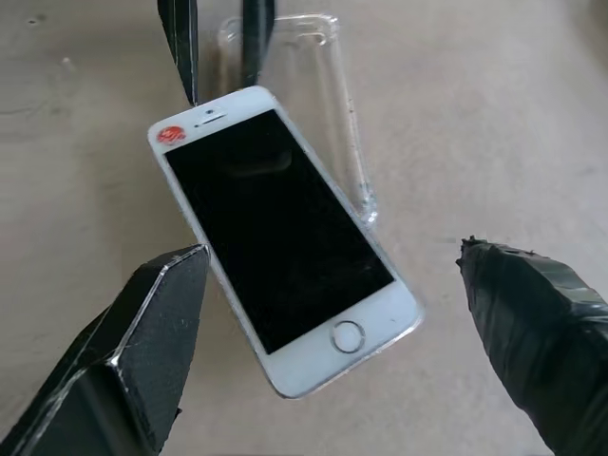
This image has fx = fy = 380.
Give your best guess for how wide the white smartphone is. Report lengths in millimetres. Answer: 53 millimetres
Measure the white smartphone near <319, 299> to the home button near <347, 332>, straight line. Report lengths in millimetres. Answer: 13 millimetres
